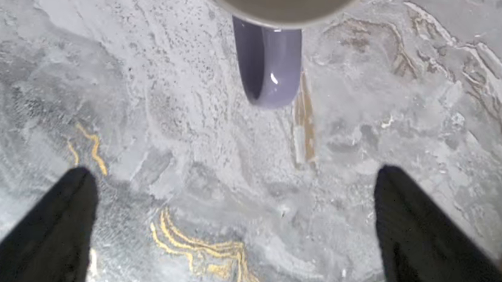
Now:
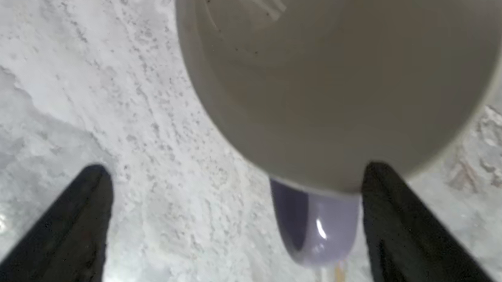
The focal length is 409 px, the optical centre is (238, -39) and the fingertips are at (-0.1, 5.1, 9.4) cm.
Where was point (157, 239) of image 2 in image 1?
[158, 127]
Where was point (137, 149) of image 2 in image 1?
[138, 54]
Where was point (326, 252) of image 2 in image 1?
[279, 94]
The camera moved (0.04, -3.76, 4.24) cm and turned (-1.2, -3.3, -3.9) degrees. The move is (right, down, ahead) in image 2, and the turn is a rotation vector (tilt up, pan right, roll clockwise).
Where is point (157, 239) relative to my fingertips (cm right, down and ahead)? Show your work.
Same point in image 1: (158, 127)
Lens distortion: small
Corrected for the turn = (158, 127) rotated by (1.2, 3.3, 3.9) degrees = (172, 111)
Parallax in y = 111 - 239 = -128 px
Pixels from centre = 111 - (-39) = 150 px
Depth = (focal length * move down - pixels from centre * move ahead) / parallax = (409 * (-3.76) - 150 * 4.24) / (-128) = (-1537.84 - 636) / (-128) = -2173.84 / (-128) = 17.0 cm
Right of the camera ≈ -3.4 cm
Down from the camera ≈ 10.9 cm
From the fingertips = (right, down, depth) - fingertips = (-3.4, 10.9, 17.0) - (-0.1, 5.1, 9.4) = (-3.3, 5.8, 7.6) cm
Is that point where the fingertips would close? no
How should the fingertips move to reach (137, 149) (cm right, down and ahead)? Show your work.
Same point in image 1: (138, 54)
Lens distortion: small
Corrected for the turn = (138, 54) rotated by (1.2, 3.3, 3.9) degrees = (157, 38)
Parallax in y = 38 - 149 = -111 px
Pixels from centre = 38 - (-39) = 77 px
Depth = (focal length * move down - pixels from centre * move ahead) / parallax = (409 * (-3.76) - 77 * 4.24) / (-111) = (-1537.84 - 326.48) / (-111) = -1864.32 / (-111) = 16.8 cm
Right of the camera ≈ -4.1 cm
Down from the camera ≈ 7.3 cm
From the fingertips = (right, down, depth) - fingertips = (-4.1, 7.3, 16.8) - (-0.1, 5.1, 9.4) = (-4.0, 2.2, 7.4) cm
Is that point where the fingertips would close? no
